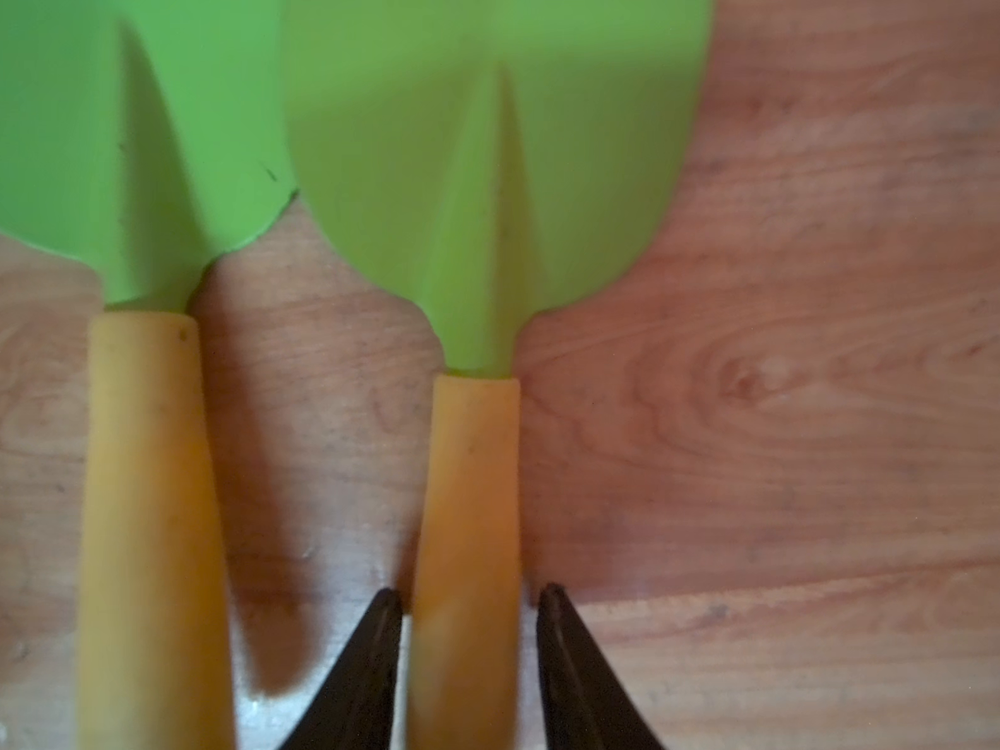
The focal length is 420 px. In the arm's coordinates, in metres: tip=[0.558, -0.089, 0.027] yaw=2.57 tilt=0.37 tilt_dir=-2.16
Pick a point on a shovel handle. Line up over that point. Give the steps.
Shovel handle: pixel (156, 698)
Spot straight below the gripper: (472, 611)
Offset right in the image ≈ -0.054 m
Offset up in the image ≈ 0.000 m
Image right, in the arm's axes = (cos(yaw), sin(yaw)) = (cos(2.57), sin(2.57)) = (-0.841, 0.541)
Image up, in the arm's axes = (-sin(yaw), cos(yaw)) = (-0.541, -0.841)
Move = offset right · image right + offset up · image up = -0.054 · (-0.841, 0.541) + 0.000 · (-0.541, -0.841) = (0.045, -0.029) m
Target = tip + move = (0.558, -0.089) + (0.045, -0.029) = (0.603, -0.118) m
Length of the move = √(0.045² + (-0.029)²) = 0.054 m
Lined up to begin with (within 0.02 m)? 0.054 ≥ 0.02, so no
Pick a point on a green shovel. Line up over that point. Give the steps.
Green shovel: pixel (489, 124)
Spot straight below the gripper: (472, 611)
Offset right in the image ≈ 0.003 m
Offset up in the image ≈ 0.096 m
Image right, in the arm's axes = (cos(yaw), sin(yaw)) = (cos(2.57), sin(2.57)) = (-0.841, 0.541)
Image up, in the arm's axes = (-sin(yaw), cos(yaw)) = (-0.541, -0.841)
Move = offset right · image right + offset up · image up = 0.003 · (-0.841, 0.541) + 0.096 · (-0.541, -0.841) = (-0.054, -0.079) m
Target = tip + move = (0.558, -0.089) + (-0.054, -0.079) = (0.504, -0.168) m
Length of the move = √((-0.054)² + (-0.079)²) = 0.096 m
Lined up to begin with (within 0.02 m)? 0.096 ≥ 0.02, so no
